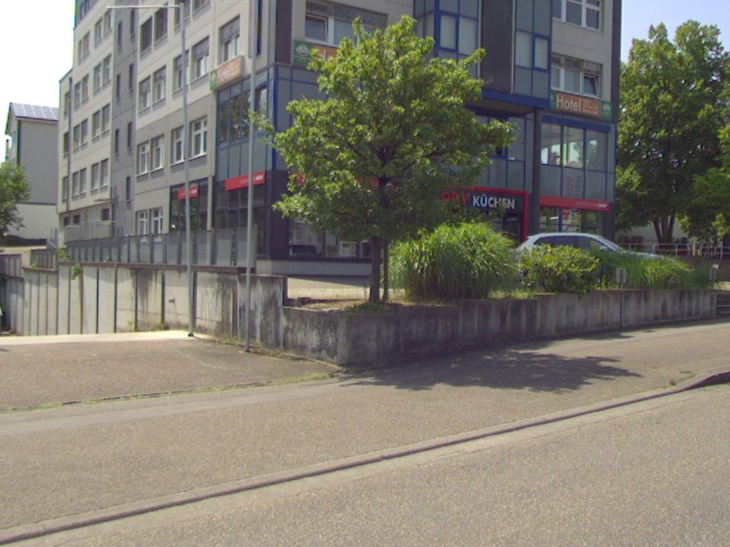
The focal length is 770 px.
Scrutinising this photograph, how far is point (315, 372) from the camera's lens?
11.3 meters

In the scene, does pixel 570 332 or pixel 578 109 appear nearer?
pixel 570 332

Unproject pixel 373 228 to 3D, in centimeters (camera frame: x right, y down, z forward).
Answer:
(13, -66, 1154)

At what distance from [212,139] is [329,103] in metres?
21.5

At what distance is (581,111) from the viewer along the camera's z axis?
35.7 meters

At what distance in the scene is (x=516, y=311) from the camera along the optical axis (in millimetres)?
14583

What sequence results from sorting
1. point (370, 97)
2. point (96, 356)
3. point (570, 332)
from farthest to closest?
point (570, 332)
point (96, 356)
point (370, 97)

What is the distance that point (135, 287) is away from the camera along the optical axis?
21.6 metres

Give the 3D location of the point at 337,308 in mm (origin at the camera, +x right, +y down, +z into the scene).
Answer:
(-437, 545, 12380)

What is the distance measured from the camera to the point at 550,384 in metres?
9.61

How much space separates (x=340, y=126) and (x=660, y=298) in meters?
10.00

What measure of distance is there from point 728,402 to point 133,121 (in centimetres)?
3926

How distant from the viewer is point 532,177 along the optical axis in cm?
3413

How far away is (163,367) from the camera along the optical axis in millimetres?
11565

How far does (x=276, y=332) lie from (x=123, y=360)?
2.78 meters

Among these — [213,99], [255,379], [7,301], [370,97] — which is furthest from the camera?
[7,301]

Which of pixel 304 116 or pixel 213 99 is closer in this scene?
pixel 304 116

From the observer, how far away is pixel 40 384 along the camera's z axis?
9.79 meters

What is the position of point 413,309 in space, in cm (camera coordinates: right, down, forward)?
(79, 57, 1254)

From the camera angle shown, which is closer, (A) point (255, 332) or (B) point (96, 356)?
(B) point (96, 356)

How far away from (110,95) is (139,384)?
41.1 metres

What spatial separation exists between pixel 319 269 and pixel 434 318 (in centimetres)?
1592

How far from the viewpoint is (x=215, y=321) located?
1635cm
